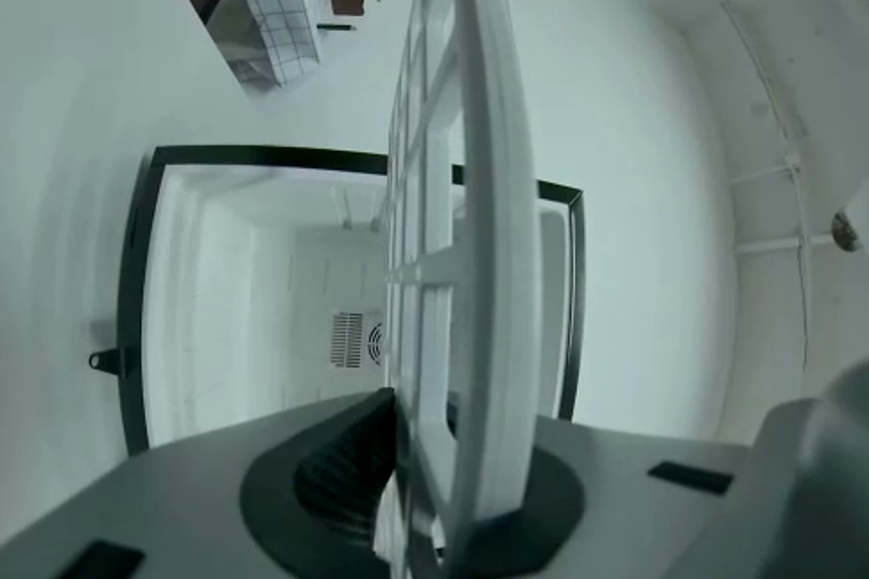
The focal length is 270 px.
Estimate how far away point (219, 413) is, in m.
0.316
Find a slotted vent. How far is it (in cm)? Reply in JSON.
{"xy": [348, 323], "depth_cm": 42.1}
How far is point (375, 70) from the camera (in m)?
0.626
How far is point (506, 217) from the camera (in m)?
0.043
